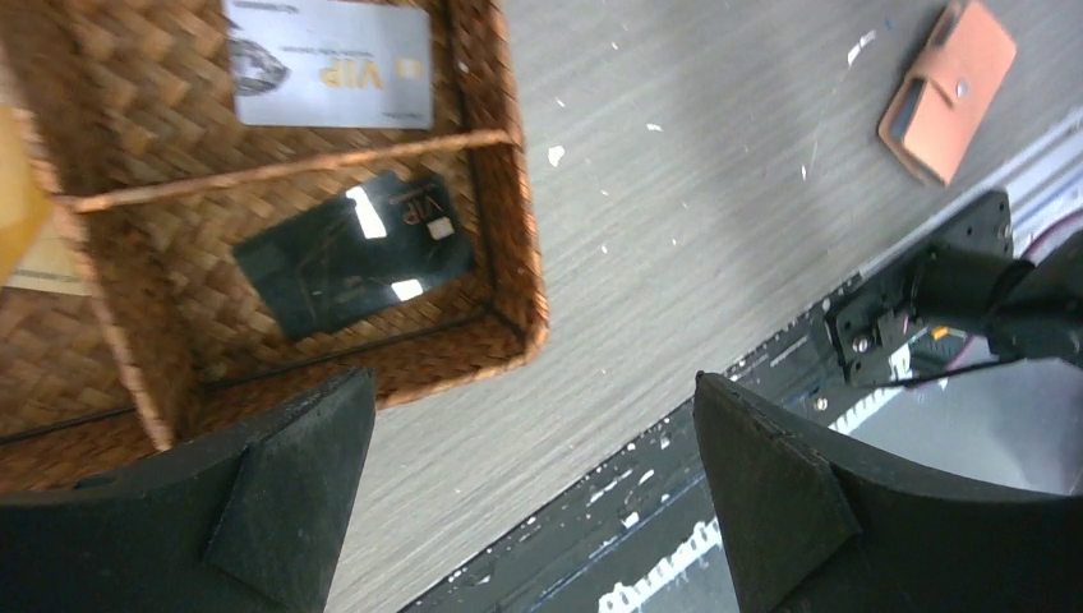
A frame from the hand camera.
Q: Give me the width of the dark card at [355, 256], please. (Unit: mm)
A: 59 millimetres
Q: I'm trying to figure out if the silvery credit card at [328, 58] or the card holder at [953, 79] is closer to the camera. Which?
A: the silvery credit card
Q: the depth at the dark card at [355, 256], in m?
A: 0.27 metres
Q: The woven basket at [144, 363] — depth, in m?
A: 0.19 metres
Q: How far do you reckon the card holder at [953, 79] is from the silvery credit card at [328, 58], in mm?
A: 398 millimetres
